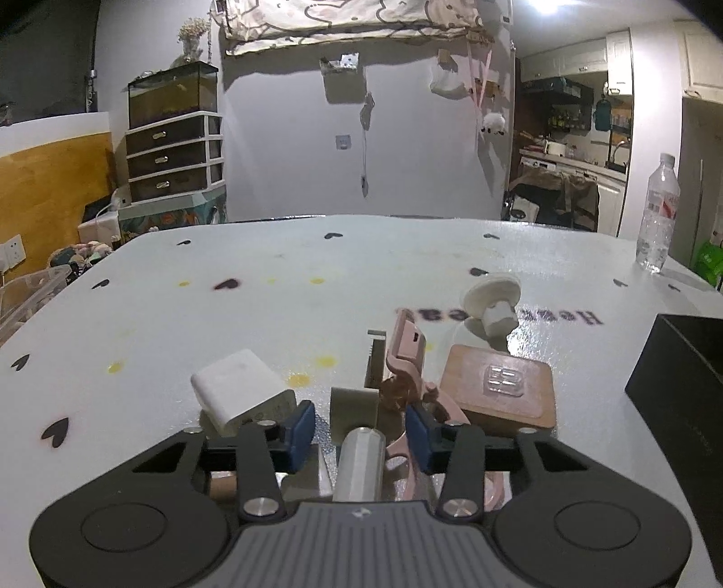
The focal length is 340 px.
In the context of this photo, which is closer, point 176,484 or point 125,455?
point 176,484

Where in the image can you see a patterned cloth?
(343, 17)

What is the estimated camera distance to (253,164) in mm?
1143

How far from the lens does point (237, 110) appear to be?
1.015 metres

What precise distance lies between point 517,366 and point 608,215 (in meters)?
2.253

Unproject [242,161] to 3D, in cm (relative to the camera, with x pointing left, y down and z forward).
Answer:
(45.7, -65.2, 113.3)

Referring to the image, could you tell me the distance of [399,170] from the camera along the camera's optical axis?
117.6 centimetres

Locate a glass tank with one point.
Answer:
(174, 92)

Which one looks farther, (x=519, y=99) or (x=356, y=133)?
(x=519, y=99)

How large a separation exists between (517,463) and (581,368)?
7.76 inches

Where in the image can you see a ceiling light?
(548, 5)

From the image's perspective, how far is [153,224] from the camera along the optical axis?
3.078 ft

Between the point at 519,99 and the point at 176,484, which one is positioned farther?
the point at 519,99

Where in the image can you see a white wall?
(289, 135)

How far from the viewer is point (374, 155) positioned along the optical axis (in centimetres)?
114.6

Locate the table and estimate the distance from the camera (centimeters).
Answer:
(316,253), 43.0 centimeters

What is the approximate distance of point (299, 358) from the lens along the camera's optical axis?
24.2 centimetres

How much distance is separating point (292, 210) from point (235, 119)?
443 mm

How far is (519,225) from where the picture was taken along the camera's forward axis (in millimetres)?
575

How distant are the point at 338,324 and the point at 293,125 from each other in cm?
111.8

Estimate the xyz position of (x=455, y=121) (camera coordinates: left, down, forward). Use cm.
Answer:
(-35.6, -78.7, 106.5)

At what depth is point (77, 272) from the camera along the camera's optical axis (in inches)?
27.51
